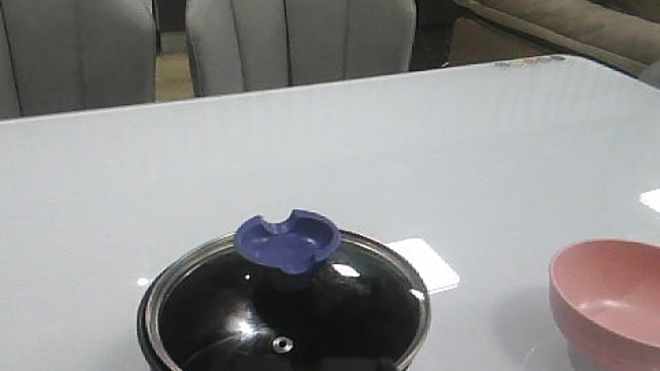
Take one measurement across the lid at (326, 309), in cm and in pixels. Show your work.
Actual size: about 16.6 cm
Endpoints: (144, 316), (427, 306)
Size in the image = sqrt((427 - 144)^2 + (316 - 306)^2) = 283 px
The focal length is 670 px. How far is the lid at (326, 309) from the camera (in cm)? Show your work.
Depth = focal length * actual size / size in the image = 670 * 16.6 / 283 = 39.3 cm
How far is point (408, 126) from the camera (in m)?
0.855
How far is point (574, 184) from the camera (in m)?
0.740
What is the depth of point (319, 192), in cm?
70.5
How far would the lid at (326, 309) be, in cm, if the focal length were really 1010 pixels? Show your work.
Depth = focal length * actual size / size in the image = 1010 * 16.6 / 283 = 59.2 cm
